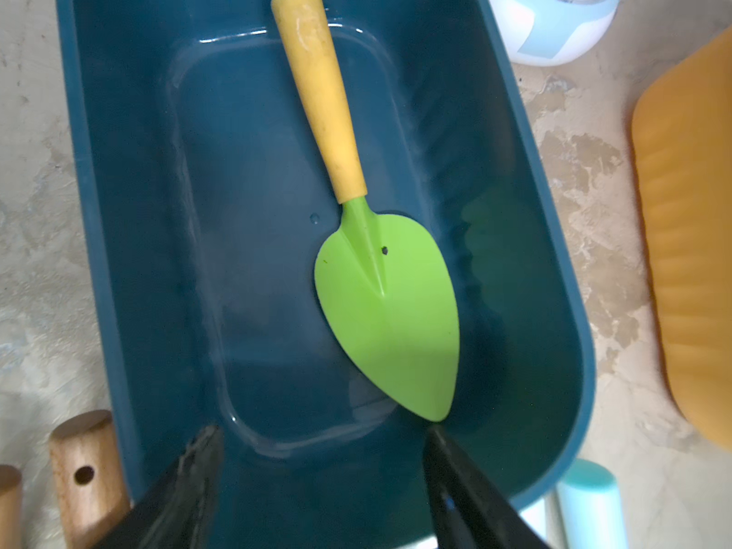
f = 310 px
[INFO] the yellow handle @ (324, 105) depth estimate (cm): 14.2
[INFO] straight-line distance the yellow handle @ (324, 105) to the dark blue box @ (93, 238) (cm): 10.7
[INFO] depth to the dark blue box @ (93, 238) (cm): 8.9
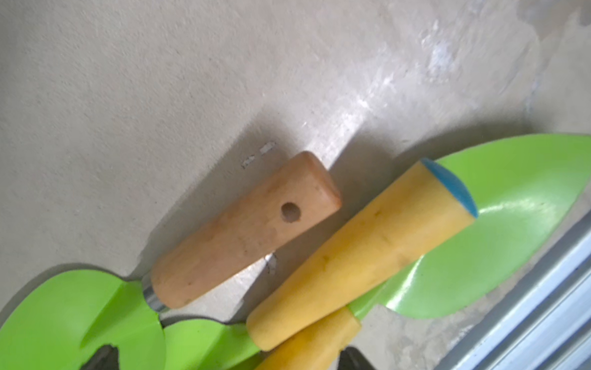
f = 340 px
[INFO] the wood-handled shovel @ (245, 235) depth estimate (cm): 12.4
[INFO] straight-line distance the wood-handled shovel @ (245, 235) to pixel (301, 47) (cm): 6.9
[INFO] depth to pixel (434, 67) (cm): 14.3
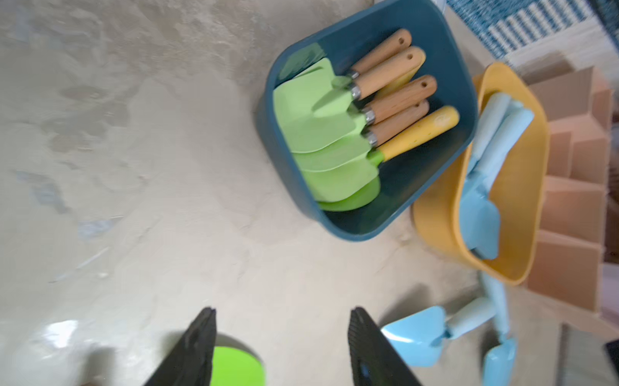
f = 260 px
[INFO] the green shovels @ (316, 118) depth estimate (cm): 26.0
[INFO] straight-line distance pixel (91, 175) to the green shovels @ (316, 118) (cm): 19.8
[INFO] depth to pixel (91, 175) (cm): 18.0
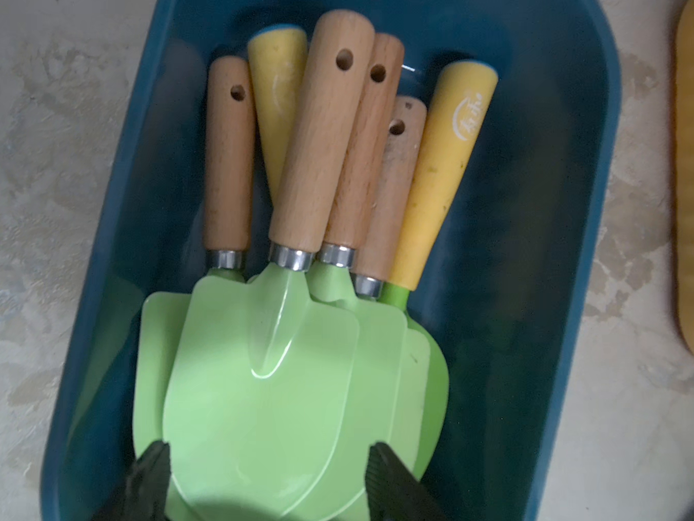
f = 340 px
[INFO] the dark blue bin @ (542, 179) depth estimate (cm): 16.2
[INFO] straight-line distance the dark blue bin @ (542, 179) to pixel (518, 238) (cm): 2.4
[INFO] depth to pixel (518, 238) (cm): 16.7
